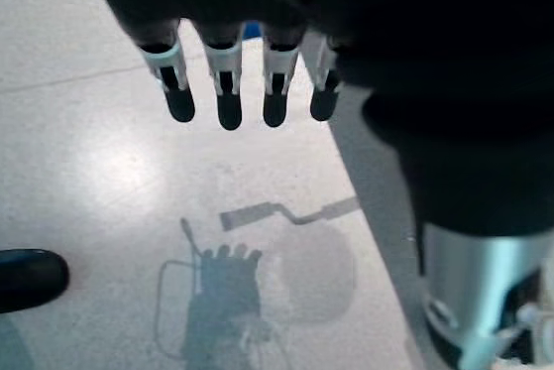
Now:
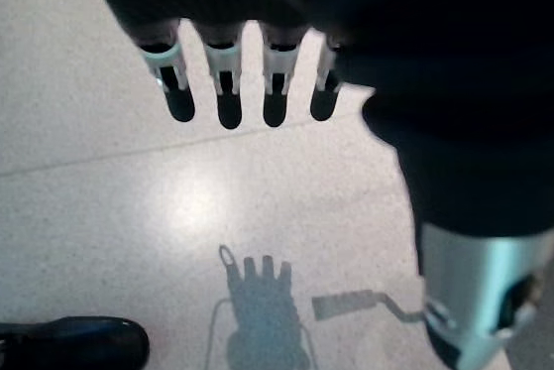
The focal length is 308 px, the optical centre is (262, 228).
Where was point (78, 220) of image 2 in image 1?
out of view
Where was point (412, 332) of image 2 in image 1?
[303, 232]
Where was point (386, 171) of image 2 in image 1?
hidden
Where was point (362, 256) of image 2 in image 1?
[260, 176]
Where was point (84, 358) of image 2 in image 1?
[2, 284]
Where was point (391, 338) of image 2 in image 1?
[288, 240]
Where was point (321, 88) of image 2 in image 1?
on the gripper
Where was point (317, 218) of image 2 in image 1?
[218, 145]
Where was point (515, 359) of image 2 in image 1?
[383, 245]
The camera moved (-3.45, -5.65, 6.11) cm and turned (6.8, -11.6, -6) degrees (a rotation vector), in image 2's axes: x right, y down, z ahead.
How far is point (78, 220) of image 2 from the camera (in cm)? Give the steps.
Match in image 1: out of view, so can't triangulate
Depth by eye ≈ 38.1 cm
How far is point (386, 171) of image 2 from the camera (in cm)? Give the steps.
Match in image 1: hidden, so can't triangulate
Depth by eye ≈ 44.4 cm
